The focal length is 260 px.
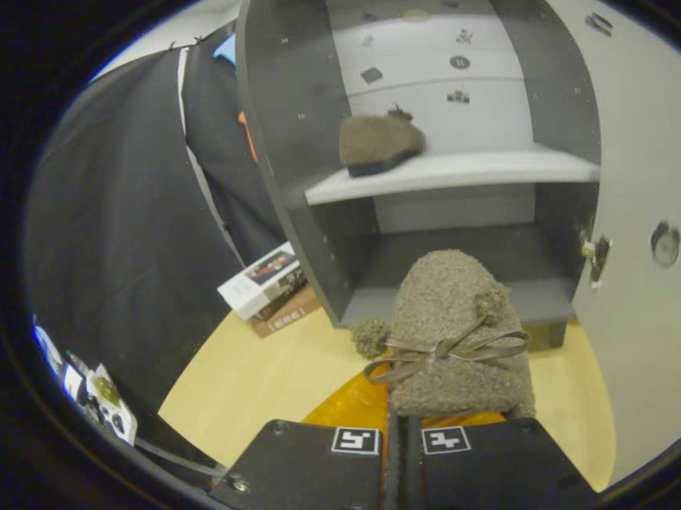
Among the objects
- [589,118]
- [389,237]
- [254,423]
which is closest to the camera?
[589,118]

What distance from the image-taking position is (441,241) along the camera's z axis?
0.466 m

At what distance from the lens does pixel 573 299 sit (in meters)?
0.225

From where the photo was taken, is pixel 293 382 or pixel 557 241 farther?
pixel 293 382

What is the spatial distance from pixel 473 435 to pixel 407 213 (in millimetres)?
500

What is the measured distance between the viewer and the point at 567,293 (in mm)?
246

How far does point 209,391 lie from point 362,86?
0.775 m

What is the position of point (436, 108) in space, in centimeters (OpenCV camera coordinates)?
(15.7, -31.5, 38.5)

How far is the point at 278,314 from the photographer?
0.576 meters

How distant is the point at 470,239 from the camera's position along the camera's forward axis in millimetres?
439

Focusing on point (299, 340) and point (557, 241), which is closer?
point (557, 241)

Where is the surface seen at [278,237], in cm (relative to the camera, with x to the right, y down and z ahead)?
(-23.8, -7.7, 96.6)

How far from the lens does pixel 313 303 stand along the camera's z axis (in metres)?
0.600

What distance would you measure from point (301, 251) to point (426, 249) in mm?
254

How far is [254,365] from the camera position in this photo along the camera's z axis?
1.620 feet

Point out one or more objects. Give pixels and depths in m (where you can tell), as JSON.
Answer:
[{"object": "open door", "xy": [668, 168]}, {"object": "cabinet", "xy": [278, 128], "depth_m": 0.257}]

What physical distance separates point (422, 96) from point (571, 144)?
0.287 metres

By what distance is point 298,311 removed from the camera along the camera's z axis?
0.593 metres
